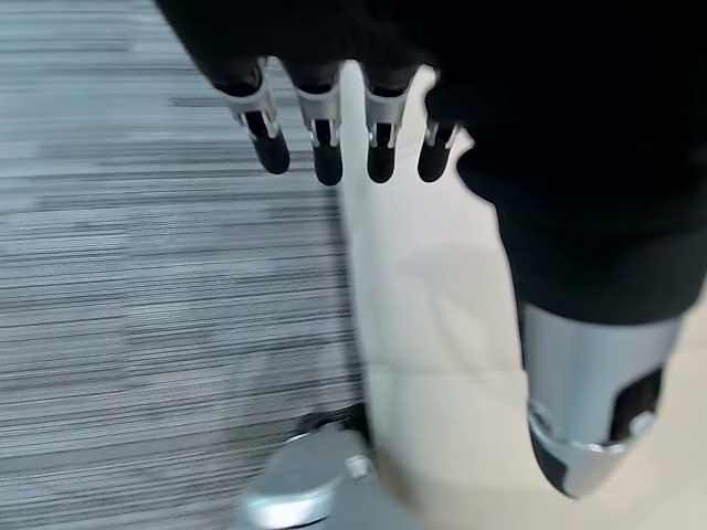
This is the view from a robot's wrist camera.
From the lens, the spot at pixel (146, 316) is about 58 cm away.
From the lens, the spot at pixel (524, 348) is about 9 cm away.
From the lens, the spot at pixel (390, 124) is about 15 cm away.
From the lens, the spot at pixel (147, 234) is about 61 cm away.
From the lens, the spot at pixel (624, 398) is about 7 cm away.
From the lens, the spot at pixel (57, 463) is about 53 cm away.
